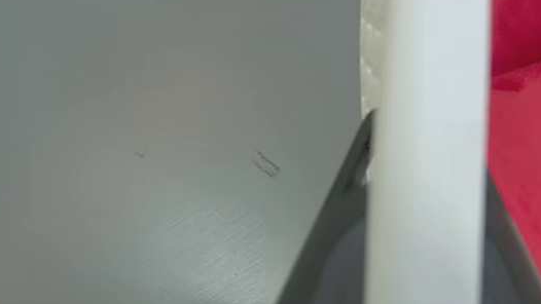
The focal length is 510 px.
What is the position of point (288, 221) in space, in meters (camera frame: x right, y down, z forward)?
(0.015, 0.053, 0.407)

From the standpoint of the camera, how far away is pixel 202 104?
0.375 metres

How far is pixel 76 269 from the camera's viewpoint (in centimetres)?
40.4

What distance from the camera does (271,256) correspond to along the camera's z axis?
0.415 metres

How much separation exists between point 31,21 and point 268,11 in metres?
0.150

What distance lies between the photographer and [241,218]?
1.325ft

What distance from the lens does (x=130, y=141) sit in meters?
0.380

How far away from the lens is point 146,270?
0.410 metres

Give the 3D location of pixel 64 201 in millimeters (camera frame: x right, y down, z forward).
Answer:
(-137, 32, 390)

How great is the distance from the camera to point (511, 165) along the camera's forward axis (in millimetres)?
124

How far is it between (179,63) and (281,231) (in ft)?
0.489

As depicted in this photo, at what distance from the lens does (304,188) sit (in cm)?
40.0

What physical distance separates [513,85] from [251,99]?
26.4cm

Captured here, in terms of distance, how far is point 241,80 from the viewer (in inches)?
14.61

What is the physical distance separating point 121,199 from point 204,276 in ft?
0.279

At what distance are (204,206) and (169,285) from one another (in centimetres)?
6.6

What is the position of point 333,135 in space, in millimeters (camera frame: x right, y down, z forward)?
(48, -13, 387)

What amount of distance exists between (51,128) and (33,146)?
0.017 metres
